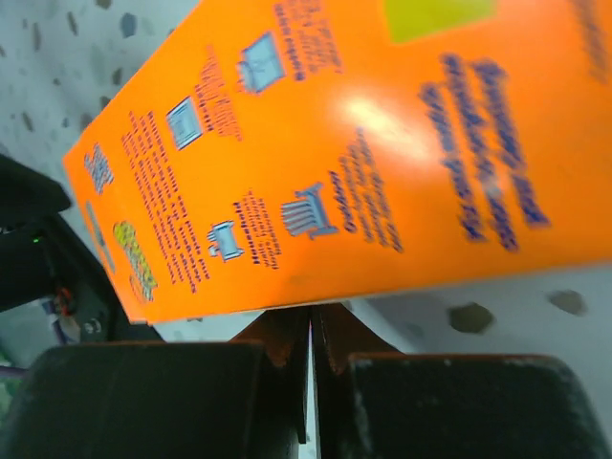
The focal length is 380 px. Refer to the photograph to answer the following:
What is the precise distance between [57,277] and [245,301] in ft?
0.994

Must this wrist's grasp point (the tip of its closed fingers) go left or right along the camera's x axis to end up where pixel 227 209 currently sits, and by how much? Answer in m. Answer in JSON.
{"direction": "left", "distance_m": 0.019}

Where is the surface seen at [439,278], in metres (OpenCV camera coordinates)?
(0.021, 0.007, 0.062)

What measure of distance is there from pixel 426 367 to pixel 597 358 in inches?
4.48

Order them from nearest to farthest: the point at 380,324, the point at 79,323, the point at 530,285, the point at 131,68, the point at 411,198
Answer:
the point at 411,198
the point at 530,285
the point at 380,324
the point at 131,68
the point at 79,323

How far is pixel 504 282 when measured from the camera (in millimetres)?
123

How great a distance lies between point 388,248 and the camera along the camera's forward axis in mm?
66

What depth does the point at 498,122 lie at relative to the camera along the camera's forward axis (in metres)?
0.050

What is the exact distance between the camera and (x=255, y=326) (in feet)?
0.297

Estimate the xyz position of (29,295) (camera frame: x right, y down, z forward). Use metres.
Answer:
(-0.236, 0.049, 0.308)

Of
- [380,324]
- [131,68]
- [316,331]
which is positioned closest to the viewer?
[316,331]

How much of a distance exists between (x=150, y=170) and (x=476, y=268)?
0.286 feet

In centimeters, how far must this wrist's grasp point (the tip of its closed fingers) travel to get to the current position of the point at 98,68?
19.3

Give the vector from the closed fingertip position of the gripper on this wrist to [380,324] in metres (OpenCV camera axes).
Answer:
(0.029, 0.019, 0.007)

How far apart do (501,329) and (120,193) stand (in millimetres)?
133

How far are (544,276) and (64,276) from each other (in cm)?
35.5

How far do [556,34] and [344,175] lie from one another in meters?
0.035

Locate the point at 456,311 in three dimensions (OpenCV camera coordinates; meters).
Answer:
(0.052, 0.027, 0.135)

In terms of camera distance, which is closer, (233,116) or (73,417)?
(73,417)

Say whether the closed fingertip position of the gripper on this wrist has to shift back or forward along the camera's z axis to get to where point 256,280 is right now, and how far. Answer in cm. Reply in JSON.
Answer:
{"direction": "back", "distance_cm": 5.7}

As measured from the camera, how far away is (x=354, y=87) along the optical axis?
6.2 centimetres

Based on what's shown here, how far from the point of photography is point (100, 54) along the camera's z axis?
0.726 feet

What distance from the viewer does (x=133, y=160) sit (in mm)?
108

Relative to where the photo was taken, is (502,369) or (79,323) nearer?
(502,369)

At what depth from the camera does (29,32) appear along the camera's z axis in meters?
0.265

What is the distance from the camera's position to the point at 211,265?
0.101 metres

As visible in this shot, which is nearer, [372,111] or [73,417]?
[73,417]
